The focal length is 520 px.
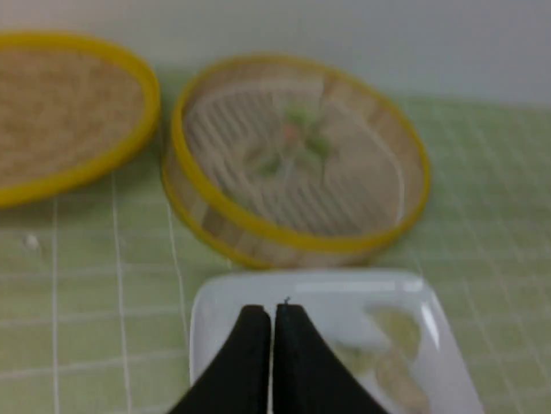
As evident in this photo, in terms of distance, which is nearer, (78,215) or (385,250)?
(78,215)

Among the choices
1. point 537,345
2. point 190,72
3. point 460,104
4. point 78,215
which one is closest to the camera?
point 78,215

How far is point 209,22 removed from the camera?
57.3cm

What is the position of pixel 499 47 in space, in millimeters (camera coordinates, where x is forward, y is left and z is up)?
(704, -298, 212)

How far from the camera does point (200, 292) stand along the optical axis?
1.312 ft

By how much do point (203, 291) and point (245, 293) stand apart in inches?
1.64

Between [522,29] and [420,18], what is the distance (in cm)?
15.6

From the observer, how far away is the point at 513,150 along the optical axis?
2.285 ft

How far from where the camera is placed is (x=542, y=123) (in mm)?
760

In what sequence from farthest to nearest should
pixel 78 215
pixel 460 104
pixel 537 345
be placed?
pixel 460 104 > pixel 537 345 > pixel 78 215

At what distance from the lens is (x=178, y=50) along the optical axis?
0.597m

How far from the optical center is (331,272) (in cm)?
45.2

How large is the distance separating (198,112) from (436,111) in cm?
35.1

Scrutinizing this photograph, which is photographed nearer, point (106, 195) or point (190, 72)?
point (106, 195)

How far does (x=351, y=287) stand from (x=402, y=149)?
0.171m

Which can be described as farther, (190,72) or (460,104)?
(460,104)

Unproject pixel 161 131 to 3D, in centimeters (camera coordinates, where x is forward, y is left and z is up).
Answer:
(51.5, 11.4, 7.5)

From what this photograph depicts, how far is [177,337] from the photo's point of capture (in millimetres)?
401

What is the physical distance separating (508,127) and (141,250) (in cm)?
53.9

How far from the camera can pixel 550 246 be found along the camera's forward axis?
0.608 m

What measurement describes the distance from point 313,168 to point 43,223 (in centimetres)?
24.6

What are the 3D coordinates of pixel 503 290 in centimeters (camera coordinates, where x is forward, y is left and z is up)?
(54.0, -23.3, -8.5)

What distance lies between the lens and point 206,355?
1.286 feet
